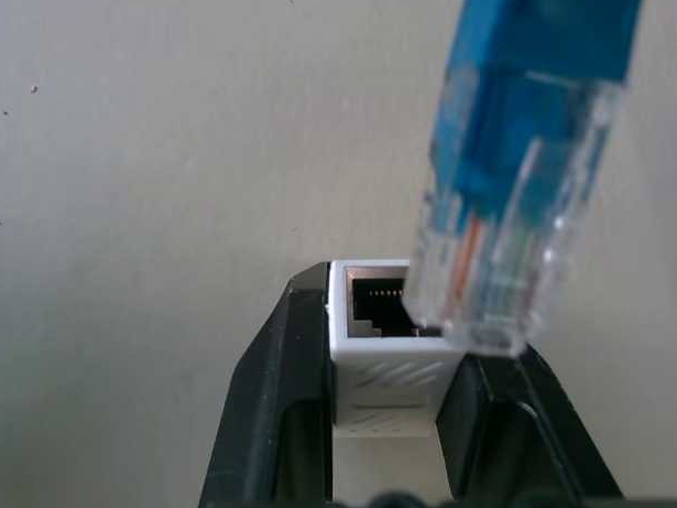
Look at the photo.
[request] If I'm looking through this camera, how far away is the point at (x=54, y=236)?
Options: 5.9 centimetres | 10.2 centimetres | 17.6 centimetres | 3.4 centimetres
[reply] 10.2 centimetres
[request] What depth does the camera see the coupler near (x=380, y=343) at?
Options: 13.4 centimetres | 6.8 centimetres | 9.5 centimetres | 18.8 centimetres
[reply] 6.8 centimetres
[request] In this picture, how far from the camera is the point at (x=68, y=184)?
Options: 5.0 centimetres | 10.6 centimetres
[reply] 10.6 centimetres
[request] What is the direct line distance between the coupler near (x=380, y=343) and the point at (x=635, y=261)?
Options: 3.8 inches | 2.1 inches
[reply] 3.8 inches
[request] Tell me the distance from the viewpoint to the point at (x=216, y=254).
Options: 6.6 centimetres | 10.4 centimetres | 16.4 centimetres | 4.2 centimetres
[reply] 10.4 centimetres
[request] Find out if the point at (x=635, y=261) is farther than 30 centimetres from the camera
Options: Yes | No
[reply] No
